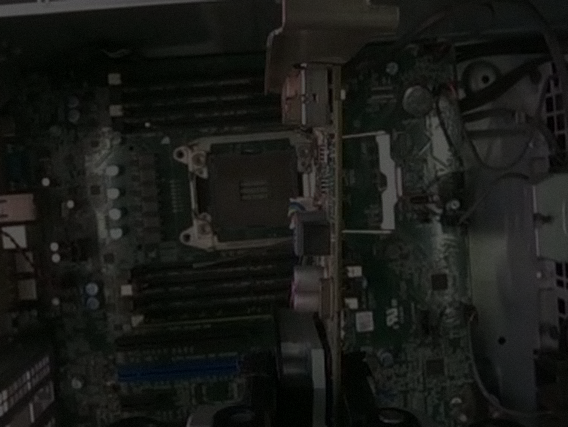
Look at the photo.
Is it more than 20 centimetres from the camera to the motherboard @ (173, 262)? Yes.
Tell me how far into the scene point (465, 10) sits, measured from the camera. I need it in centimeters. 30.9 centimetres.
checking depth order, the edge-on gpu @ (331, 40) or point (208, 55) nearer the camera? The edge-on gpu @ (331, 40).
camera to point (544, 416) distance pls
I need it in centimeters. 36.0 centimetres.
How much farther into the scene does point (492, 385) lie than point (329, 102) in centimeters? 28.3 centimetres.
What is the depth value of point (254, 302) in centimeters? 39.7 centimetres.
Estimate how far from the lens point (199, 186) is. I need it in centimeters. 39.3 centimetres.
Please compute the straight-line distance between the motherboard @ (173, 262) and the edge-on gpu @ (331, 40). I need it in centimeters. 28.9 centimetres.
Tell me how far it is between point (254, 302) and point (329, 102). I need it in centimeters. 27.5 centimetres.
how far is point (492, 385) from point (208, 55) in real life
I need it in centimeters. 30.3 centimetres.
